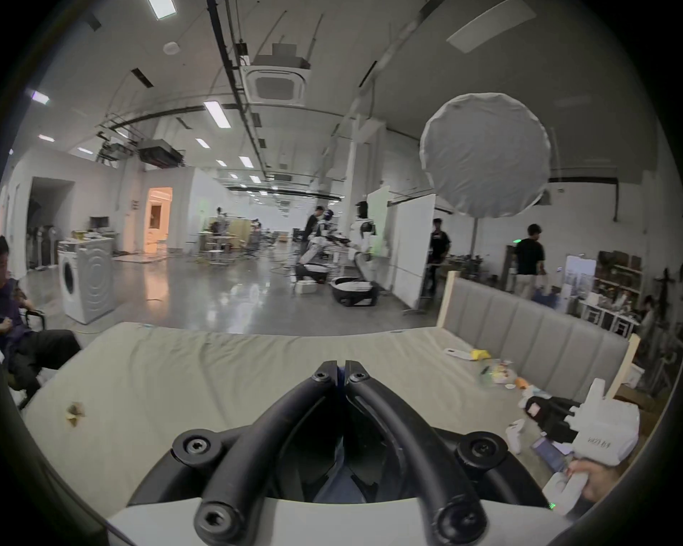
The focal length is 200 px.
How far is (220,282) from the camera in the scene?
134.11 inches

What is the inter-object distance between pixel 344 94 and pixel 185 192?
5.578m

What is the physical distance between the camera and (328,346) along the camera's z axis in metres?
0.922

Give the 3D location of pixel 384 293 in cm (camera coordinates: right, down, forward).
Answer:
(82.0, 39.6, 386.0)

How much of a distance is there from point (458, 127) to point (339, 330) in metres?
2.108

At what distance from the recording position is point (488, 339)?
0.865 metres

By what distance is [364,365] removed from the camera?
0.800 m

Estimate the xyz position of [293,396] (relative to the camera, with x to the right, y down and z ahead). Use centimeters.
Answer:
(-2.0, 5.1, 7.3)

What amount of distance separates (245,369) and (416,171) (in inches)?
308.08

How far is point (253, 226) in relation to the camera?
6263 millimetres

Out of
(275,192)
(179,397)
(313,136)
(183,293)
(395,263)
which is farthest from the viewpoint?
(275,192)

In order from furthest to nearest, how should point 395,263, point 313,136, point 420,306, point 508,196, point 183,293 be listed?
point 313,136, point 395,263, point 420,306, point 183,293, point 508,196

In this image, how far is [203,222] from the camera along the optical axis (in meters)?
5.894

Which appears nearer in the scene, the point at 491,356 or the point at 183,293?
the point at 491,356

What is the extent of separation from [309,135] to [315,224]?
159.53 inches

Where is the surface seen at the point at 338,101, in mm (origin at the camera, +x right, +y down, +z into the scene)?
(-73, -4622, 4228)

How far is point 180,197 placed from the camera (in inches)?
195.98

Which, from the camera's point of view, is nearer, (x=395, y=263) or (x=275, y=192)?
(x=395, y=263)

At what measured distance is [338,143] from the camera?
6.118m

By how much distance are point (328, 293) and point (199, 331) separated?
9.123ft

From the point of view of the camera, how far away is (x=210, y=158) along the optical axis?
5675 millimetres

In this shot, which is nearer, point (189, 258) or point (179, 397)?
point (179, 397)

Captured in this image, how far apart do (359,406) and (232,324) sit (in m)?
2.343
